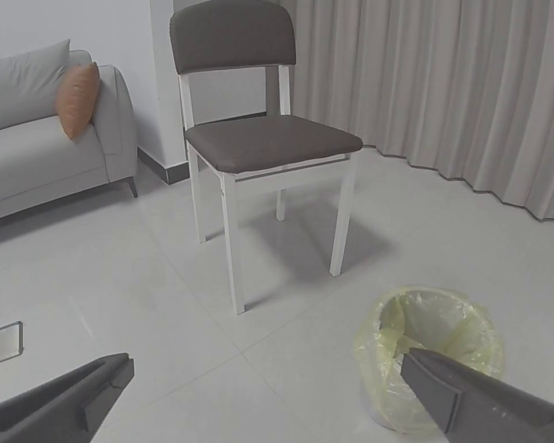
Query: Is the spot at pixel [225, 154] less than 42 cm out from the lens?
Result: no
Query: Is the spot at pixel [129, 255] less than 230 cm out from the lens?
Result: yes
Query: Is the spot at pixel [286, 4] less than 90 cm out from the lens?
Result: no
